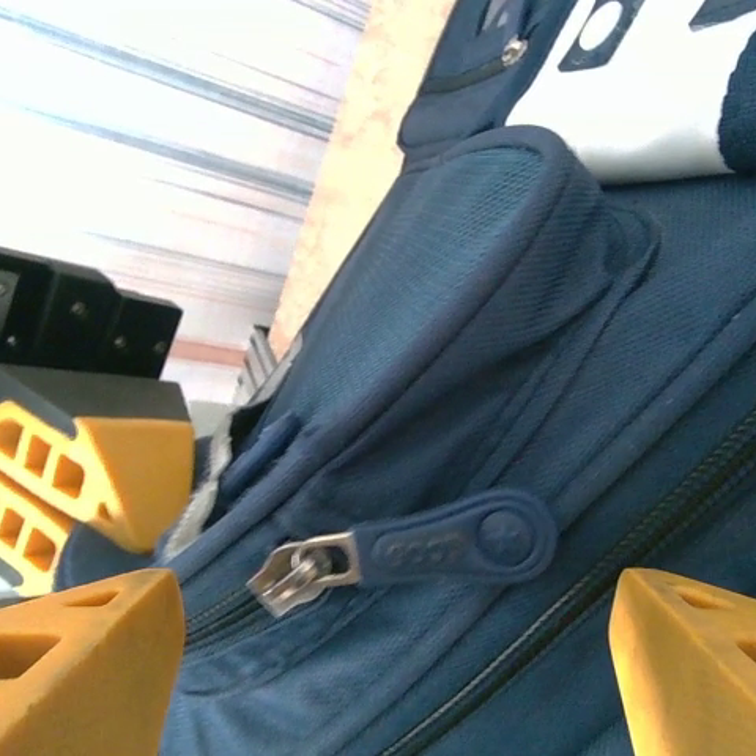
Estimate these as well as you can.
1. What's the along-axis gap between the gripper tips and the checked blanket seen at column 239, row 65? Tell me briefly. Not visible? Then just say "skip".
skip
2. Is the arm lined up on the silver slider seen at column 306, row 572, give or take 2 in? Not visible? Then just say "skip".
Yep.
